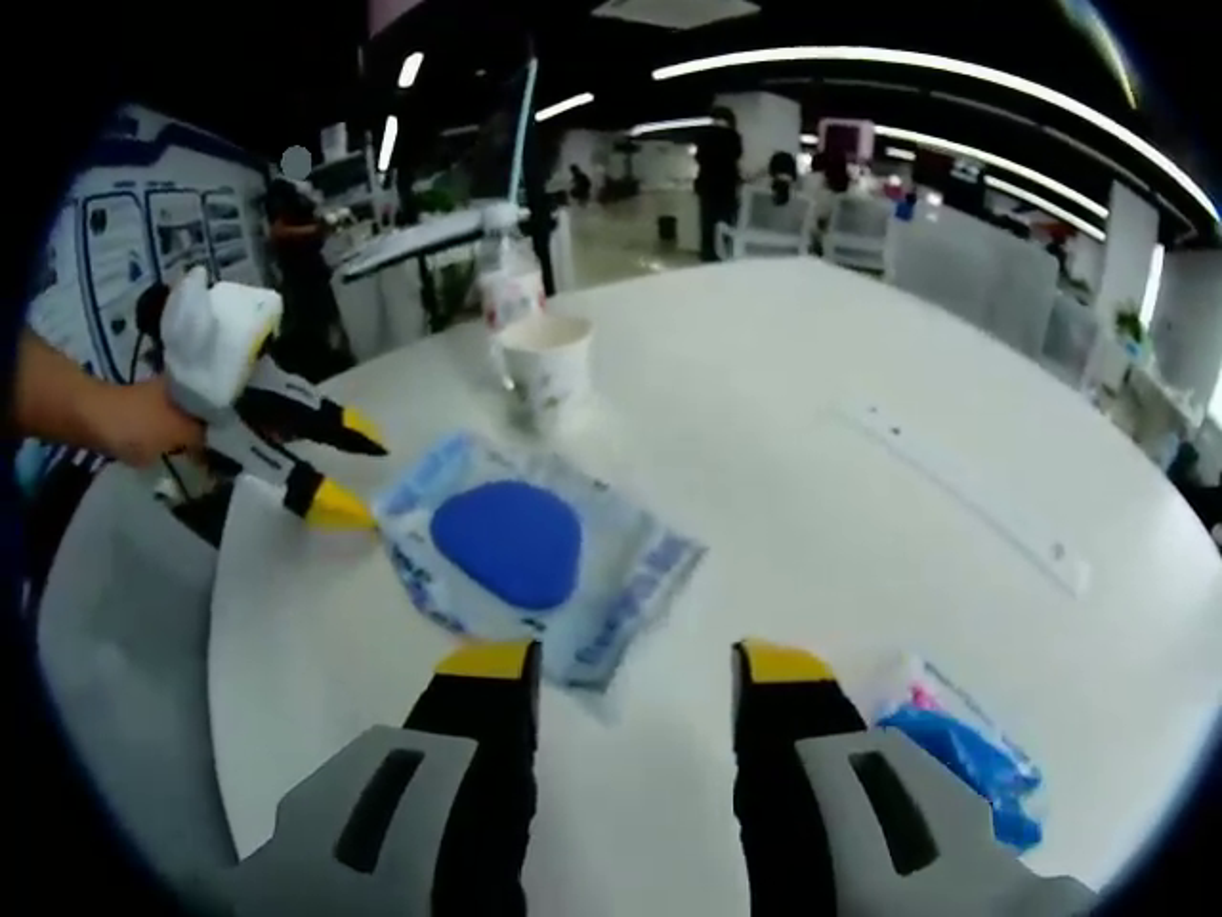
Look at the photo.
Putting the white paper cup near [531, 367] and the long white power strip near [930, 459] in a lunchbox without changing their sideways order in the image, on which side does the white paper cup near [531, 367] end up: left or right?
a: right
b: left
b
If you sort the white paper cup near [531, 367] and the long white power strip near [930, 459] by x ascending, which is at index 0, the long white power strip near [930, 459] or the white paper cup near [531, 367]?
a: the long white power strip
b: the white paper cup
b
